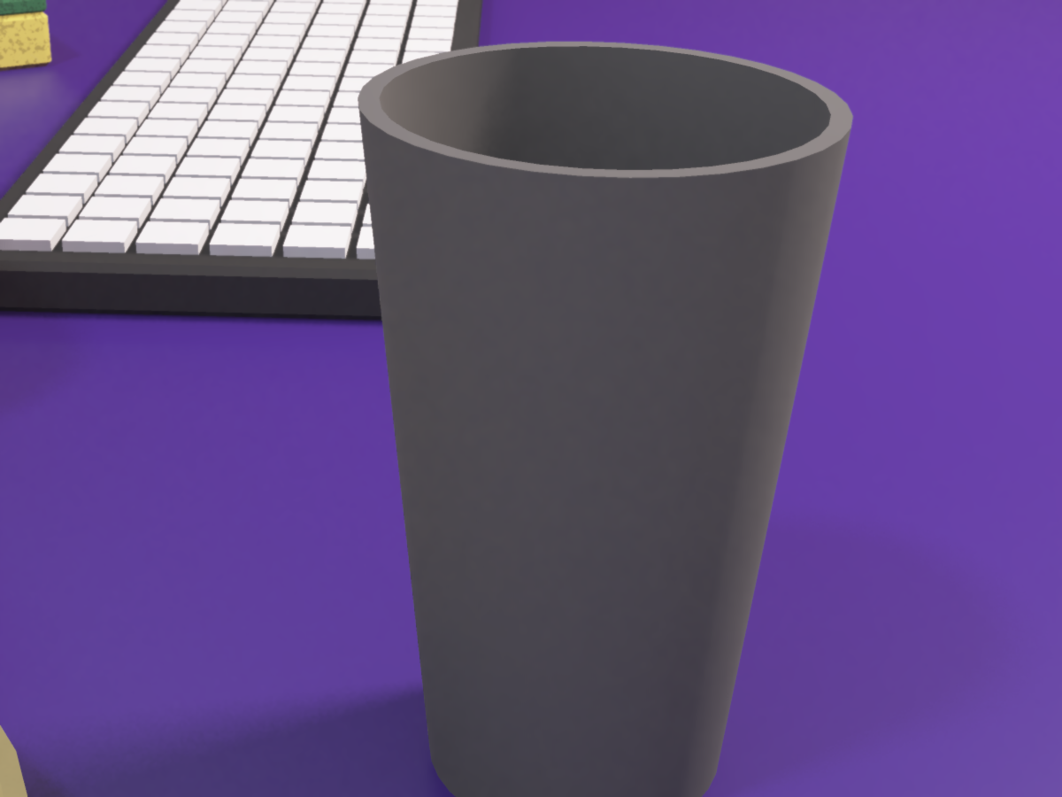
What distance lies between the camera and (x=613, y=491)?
0.769 feet

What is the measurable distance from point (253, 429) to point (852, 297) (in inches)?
6.89

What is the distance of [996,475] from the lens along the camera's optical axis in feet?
1.251

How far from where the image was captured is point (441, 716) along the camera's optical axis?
270 mm

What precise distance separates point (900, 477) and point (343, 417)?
0.412 feet

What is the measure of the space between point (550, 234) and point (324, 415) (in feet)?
0.626

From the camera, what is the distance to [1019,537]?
14.02 inches

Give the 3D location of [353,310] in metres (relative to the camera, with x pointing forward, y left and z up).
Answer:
(0.447, 0.046, 0.023)

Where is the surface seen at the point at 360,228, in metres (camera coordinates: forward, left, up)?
(0.472, 0.046, 0.046)

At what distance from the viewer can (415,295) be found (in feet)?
0.764

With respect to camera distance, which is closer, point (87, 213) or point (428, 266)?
point (428, 266)

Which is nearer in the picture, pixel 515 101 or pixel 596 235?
pixel 596 235

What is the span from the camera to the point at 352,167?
0.511 metres

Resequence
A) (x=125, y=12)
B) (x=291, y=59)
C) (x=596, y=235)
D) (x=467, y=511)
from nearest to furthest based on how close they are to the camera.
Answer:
(x=596, y=235)
(x=467, y=511)
(x=291, y=59)
(x=125, y=12)

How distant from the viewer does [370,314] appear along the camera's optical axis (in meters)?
0.448

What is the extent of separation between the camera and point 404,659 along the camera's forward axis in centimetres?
31.0

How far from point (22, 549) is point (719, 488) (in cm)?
16.2
